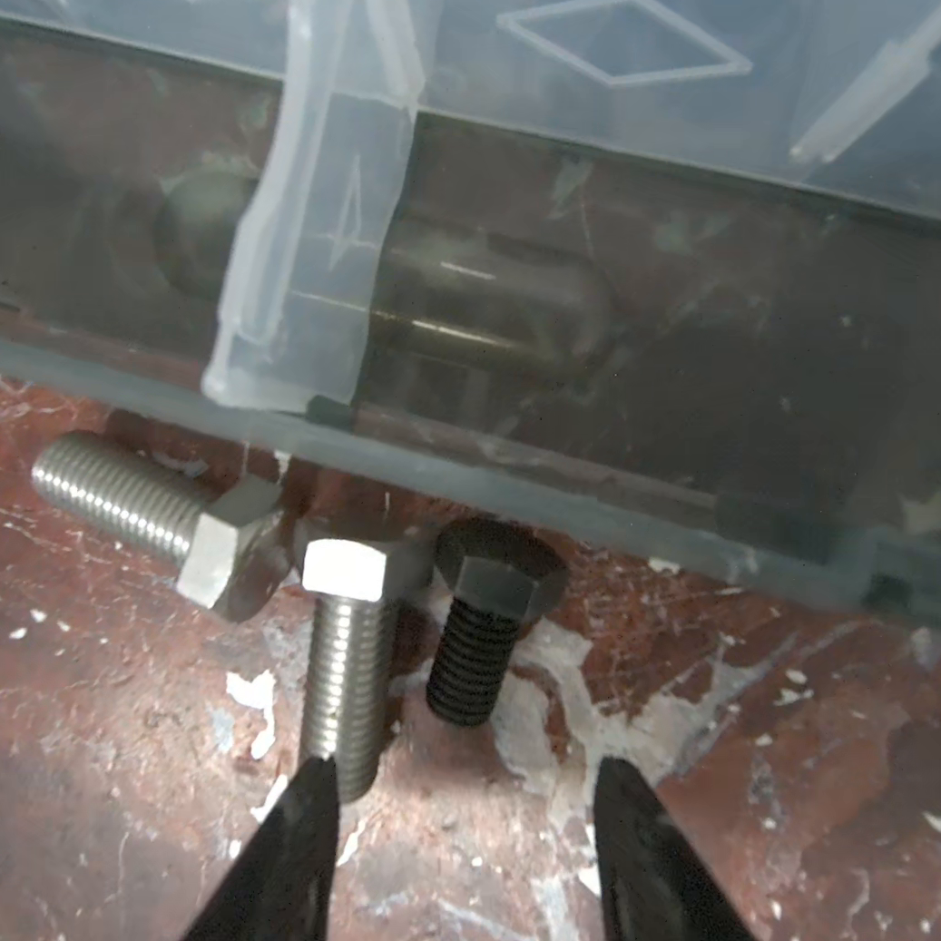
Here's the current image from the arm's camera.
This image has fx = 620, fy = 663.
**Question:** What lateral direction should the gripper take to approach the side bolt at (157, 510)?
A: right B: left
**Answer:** B: left

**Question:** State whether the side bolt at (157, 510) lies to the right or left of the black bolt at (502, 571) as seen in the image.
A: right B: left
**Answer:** B: left

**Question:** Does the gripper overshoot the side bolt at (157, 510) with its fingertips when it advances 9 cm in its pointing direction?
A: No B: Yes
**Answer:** B: Yes

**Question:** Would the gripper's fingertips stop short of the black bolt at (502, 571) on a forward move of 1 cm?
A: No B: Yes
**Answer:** B: Yes

